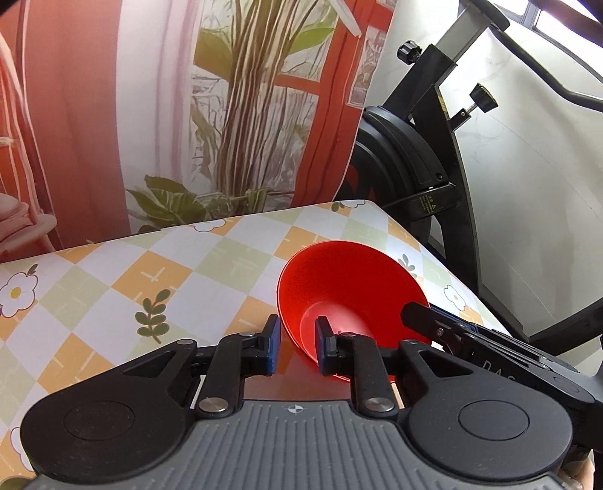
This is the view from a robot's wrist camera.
The checkered tabletop at pixel [151, 271] from the red bowl at pixel [341, 290], distance? Roughly is fine. Say it as you would aloud. One hundred seventy-two millimetres.
I'm trying to tell which is farther from the camera, the surface at [306, 35] or the red bowl at pixel [341, 290]. The surface at [306, 35].
What distance is the checkered tabletop at pixel [151, 271] from the camera at? Roughly is fine. Say it as you would aloud. Two hundred thirty-seven millimetres.
whats closer to the camera the surface at [108, 73] or the surface at [98, 150] The surface at [108, 73].
The surface at [133, 378]: more than 27 millimetres from the lens or not? (Y/N) Y.
